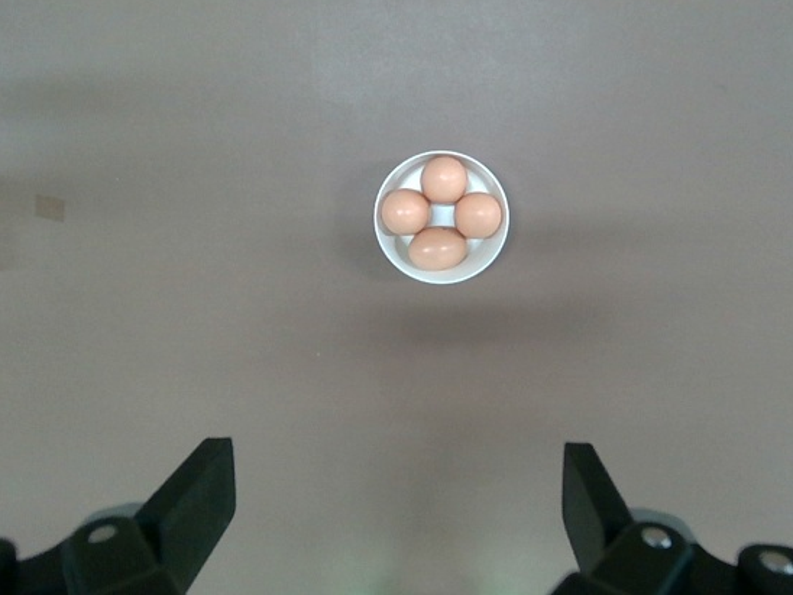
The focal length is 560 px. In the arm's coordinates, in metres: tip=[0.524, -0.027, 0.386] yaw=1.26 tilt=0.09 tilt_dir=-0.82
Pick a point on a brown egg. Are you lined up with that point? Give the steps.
Brown egg: at (439, 248)
Going straight down, the gripper lands at: (441, 242)
Offset right in the picture ≈ -0.002 m
Offset up in the picture ≈ -0.005 m
Picture right, in the arm's axes = (cos(yaw), sin(yaw)) = (cos(1.26), sin(1.26)) = (0.306, 0.952)
Picture up, in the arm's axes = (-sin(yaw), cos(yaw)) = (-0.952, 0.306)
Move = offset right × picture right + offset up × picture up = -0.002 × (0.306, 0.952) + (-0.005) × (-0.952, 0.306) = (0.004, -0.003) m
Goal = tip + move = (0.524, -0.027) + (0.004, -0.003) = (0.528, -0.030) m
Length of the move = √(0.004² + (-0.003)²) = 0.005 m
Lined up (within 0.02 m)? 0.005 < 0.02, so yes
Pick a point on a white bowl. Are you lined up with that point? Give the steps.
White bowl: at (405, 175)
Going straight down, the gripper lands at: (441, 242)
Offset right in the picture ≈ -0.033 m
Offset up in the picture ≈ 0.058 m
Picture right, in the arm's axes = (cos(yaw), sin(yaw)) = (cos(1.26), sin(1.26)) = (0.306, 0.952)
Picture up, in the arm's axes = (-sin(yaw), cos(yaw)) = (-0.952, 0.306)
Move = offset right × picture right + offset up × picture up = -0.033 × (0.306, 0.952) + 0.058 × (-0.952, 0.306) = (-0.065, -0.014) m
Goal = tip + move = (0.524, -0.027) + (-0.065, -0.014) = (0.459, -0.041) m
Length of the move = √((-0.065)² + (-0.014)²) = 0.066 m
Lined up (within 0.02 m)? 0.066 ≥ 0.02, so no
